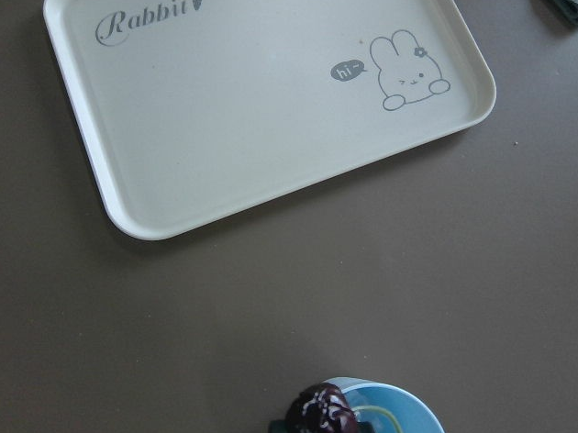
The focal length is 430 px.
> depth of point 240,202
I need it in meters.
0.307 meters.
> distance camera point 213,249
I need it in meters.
Roughly 0.302 meters from the viewpoint.
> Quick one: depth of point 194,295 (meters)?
It's about 0.294 meters away.
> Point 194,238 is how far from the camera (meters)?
Looks like 0.302 meters.
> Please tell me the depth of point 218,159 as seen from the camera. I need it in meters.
0.314 meters from the camera.
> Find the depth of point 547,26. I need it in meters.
Depth: 0.364 meters.
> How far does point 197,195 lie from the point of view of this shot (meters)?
It's about 0.307 meters away.
